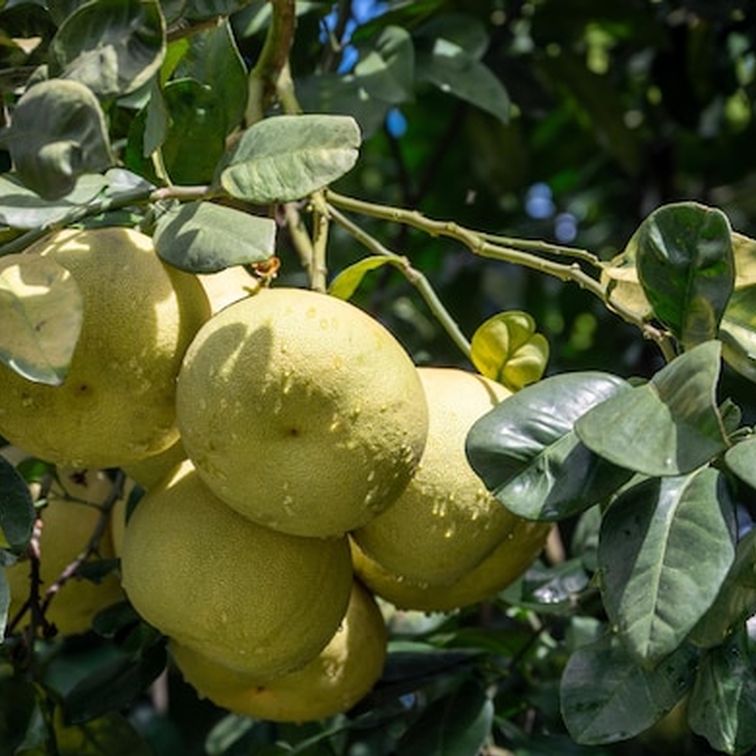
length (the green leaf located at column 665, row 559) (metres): 0.11
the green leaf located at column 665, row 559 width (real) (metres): 0.07
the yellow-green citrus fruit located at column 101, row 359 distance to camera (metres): 1.34
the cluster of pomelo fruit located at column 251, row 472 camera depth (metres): 1.31
